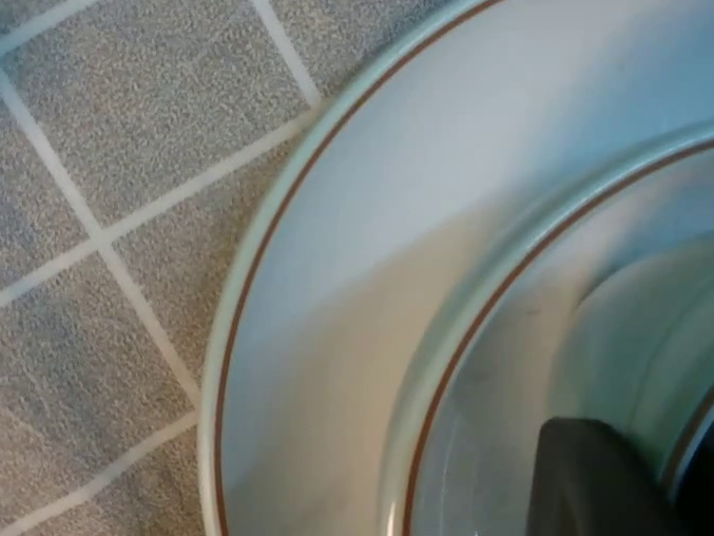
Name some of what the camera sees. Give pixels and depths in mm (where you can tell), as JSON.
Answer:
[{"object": "cup wall", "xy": [668, 336]}, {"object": "bowl", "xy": [487, 359], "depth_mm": 163}, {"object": "plate", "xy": [340, 209], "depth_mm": 163}]

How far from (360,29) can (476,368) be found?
62 mm

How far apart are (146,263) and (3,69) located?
0.041 metres

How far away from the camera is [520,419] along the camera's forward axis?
0.165 m

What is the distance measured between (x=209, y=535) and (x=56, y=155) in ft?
0.233

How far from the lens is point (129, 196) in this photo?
0.164 m

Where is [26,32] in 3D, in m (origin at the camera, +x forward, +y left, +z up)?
(0.154, 0.055, 0.039)

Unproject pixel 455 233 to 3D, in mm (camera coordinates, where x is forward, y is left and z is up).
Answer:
(168, -17, 6)

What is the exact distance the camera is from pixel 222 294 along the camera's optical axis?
161 mm

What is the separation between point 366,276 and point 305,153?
0.94 inches

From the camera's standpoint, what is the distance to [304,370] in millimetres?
166

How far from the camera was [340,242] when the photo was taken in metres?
0.164

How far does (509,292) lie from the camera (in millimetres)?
162

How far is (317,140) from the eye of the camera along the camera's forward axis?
0.161m

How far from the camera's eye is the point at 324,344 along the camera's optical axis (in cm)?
16.6
